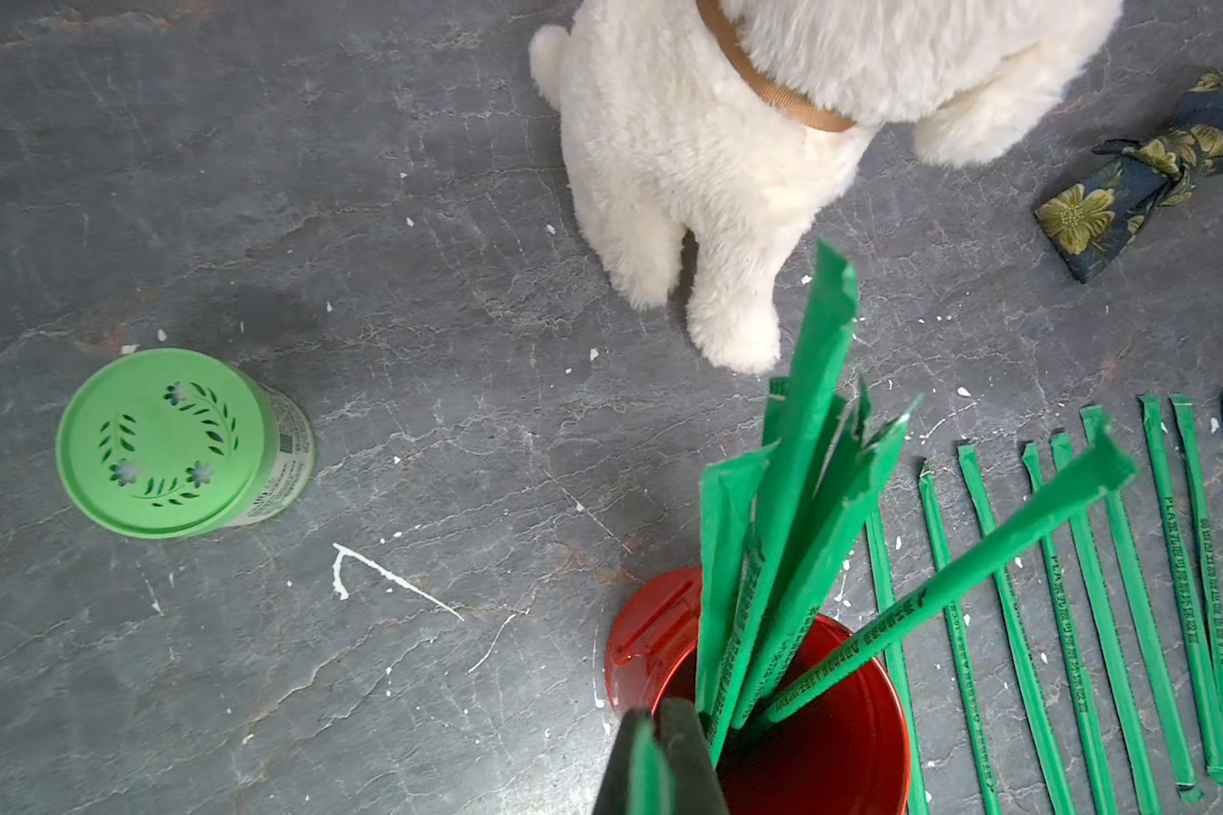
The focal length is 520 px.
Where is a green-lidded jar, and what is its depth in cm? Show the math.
Location: (172, 443)
Opposite edges: (171, 347), (198, 535)
Span in the image = √((198 - 171)² + (535 - 347)²) = 190 px
Real span ≈ 6.8 cm
Depth = focal length × real span / span in the image = 520 × 6.8 / 190 = 18.6 cm
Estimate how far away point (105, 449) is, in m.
0.193
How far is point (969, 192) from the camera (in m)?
0.347
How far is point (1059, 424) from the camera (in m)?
0.343
